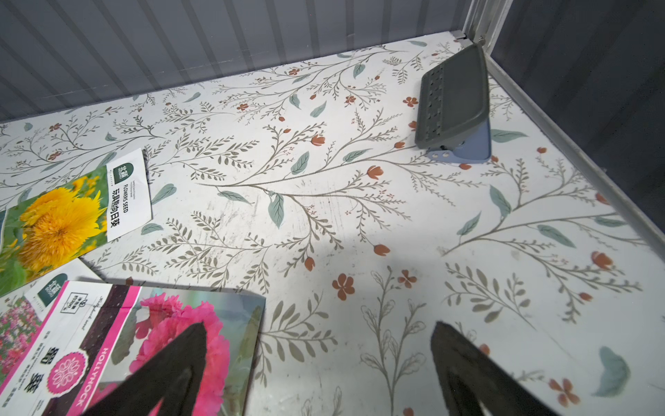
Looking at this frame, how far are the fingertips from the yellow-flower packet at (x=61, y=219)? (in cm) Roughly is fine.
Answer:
I estimate 31 centimetres.
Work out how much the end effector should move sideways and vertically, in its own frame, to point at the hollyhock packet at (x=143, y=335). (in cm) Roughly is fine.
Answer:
To line the gripper up with the hollyhock packet at (x=143, y=335) in its own frame, it should move 13 centimetres to the left and 7 centimetres down.
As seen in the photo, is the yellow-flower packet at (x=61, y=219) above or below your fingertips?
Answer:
The yellow-flower packet at (x=61, y=219) appears above the fingertips in the photo.
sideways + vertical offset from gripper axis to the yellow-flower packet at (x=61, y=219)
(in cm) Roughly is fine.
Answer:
Shift 27 centimetres to the left and 3 centimetres down.
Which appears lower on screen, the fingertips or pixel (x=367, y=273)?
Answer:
The fingertips are lower in the picture.
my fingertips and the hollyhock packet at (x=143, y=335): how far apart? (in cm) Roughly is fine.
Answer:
The hollyhock packet at (x=143, y=335) is 15 centimetres away.
